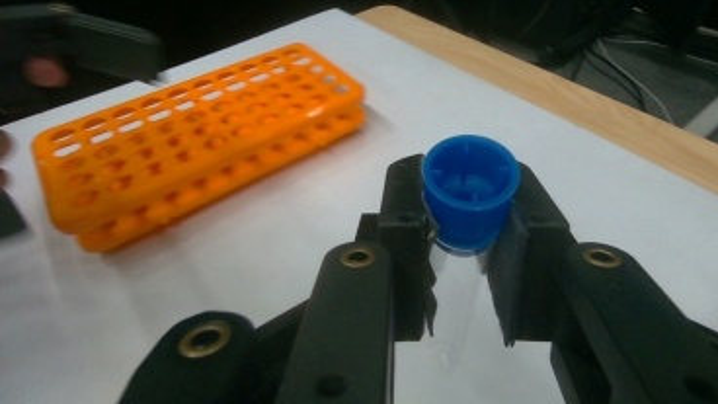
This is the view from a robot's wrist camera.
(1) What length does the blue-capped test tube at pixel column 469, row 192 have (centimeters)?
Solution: It's 2.5 cm long.
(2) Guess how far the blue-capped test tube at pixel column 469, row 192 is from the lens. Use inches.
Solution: Around 3.5 in.
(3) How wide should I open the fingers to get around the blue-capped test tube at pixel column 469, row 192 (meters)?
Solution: Around 0.017 m, I'd say.
